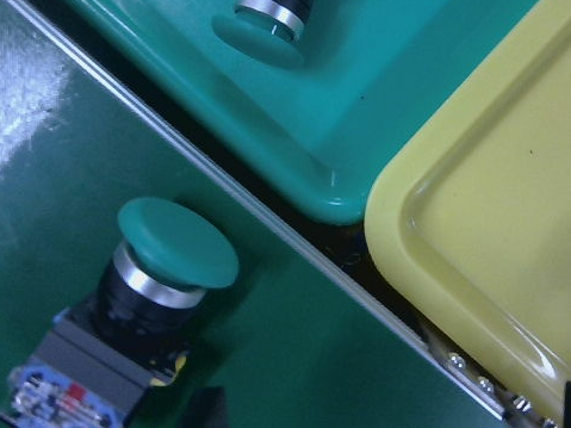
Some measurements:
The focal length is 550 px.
| the green button @ (182, 250) overall length (cm) | 4.0 |
